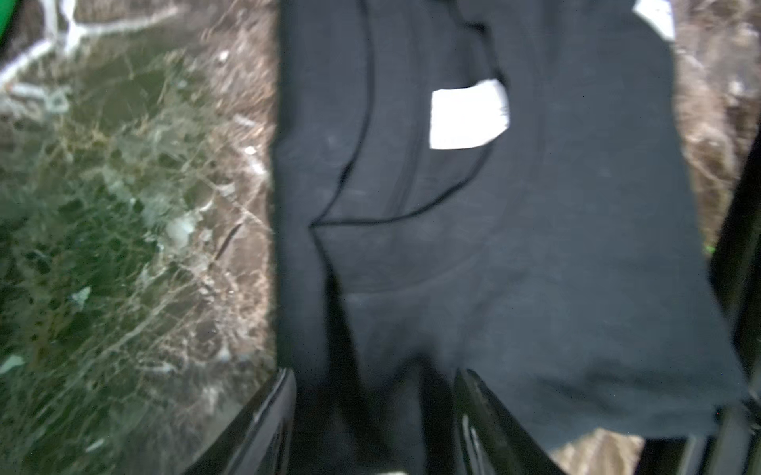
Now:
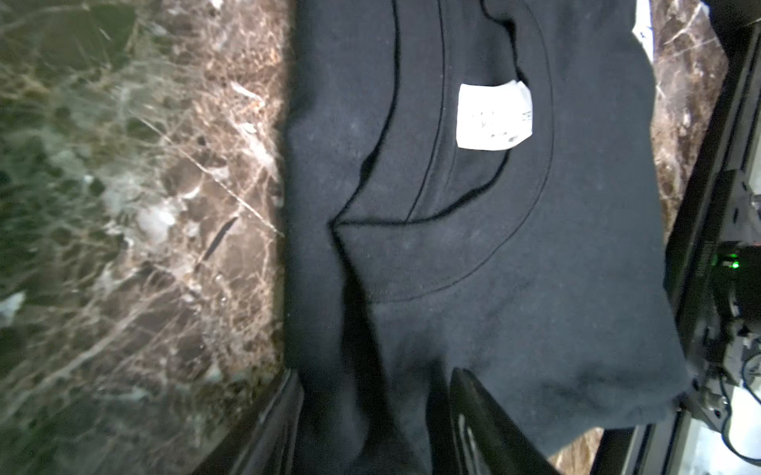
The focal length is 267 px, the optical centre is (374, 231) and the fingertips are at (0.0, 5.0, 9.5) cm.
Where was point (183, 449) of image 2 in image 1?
[200, 415]
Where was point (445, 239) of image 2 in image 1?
[421, 235]
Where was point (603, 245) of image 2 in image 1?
[613, 235]
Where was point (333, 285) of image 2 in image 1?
[315, 279]
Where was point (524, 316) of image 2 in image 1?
[517, 309]
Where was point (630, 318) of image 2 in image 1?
[654, 313]
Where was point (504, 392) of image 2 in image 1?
[494, 382]
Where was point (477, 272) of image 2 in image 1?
[459, 266]
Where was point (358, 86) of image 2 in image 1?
[334, 106]
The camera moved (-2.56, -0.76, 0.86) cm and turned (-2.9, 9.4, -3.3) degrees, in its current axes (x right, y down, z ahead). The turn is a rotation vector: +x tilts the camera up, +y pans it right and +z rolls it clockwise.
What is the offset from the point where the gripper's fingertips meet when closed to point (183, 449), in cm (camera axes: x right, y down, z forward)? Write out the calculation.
Match in image 1: (200, 415)
Lens distortion: small
With the camera's turn undone = (200, 415) rotated by (2.9, -9.4, 3.3) degrees = (126, 406)
Shift in x = 126 - 183 = -57 px
Pixels from centre = 126 - 374 = -248 px
Depth = (focal length × move right - pixels from centre × move ahead) / shift = (267 × (-2.56) - (-248) × 0.86) / (-57) = (-683.52 - (-213.28)) / (-57) = -470.24 / (-57) = 8.2 cm
Right of the camera ≈ -5.9 cm
Down from the camera ≈ 6.4 cm
Offset = (right, down, depth) - fingertips = (-5.9, 6.4, 8.2) - (0.0, 5.0, 9.5) = (-5.9, 1.4, -1.3) cm
Would closing now pinch that exact spot? no
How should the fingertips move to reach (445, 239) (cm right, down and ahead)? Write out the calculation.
Match in image 1: (421, 235)
Lens distortion: small
With the camera's turn undone = (421, 235) rotated by (2.9, -9.4, 3.3) degrees = (377, 223)
Shift in x = 377 - 445 = -68 px
Pixels from centre = 377 - 374 = 3 px
Depth = (focal length × move right - pixels from centre × move ahead) / shift = (267 × (-2.56) - 3 × 0.86) / (-68) = (-683.52 - 2.58) / (-68) = -686.1 / (-68) = 10.1 cm
Right of the camera = (x - centre x) × depth / focal length = (445 - 374) × 10.1 / 267 = 2.7 cm
Down from the camera = (y - centre y) × depth / focal length = (239 - 231) × 10.1 / 267 = 0.3 cm
Offset = (right, down, depth) - fingertips = (2.7, 0.3, 10.1) - (0.0, 5.0, 9.5) = (2.7, -4.7, 0.6) cm
Would closing now pinch that exact spot? no
